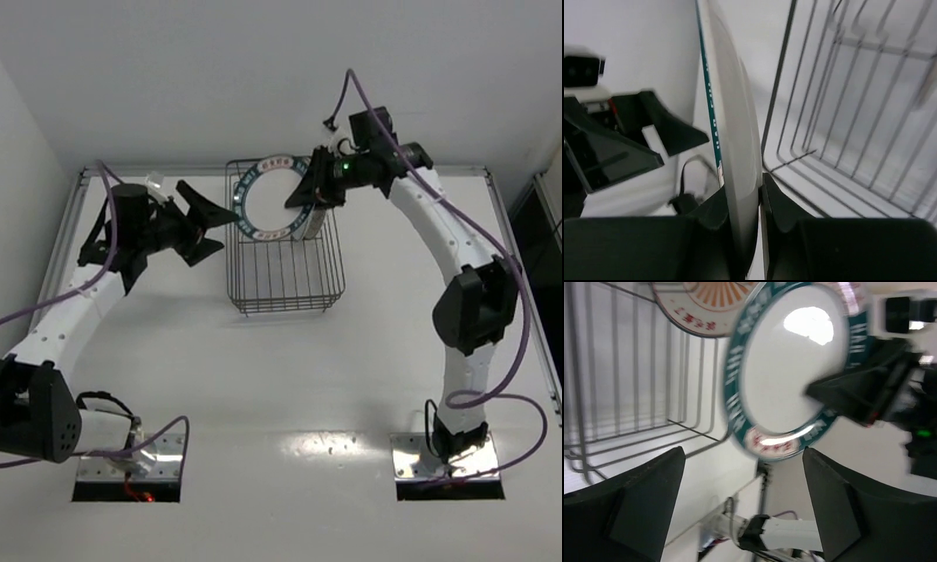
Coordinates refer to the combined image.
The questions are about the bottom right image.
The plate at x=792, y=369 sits 0.10 meters from the gripper's fingertips.
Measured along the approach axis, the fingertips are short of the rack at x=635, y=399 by 0.17 meters.
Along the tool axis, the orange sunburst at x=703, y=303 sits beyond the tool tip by 0.26 meters.
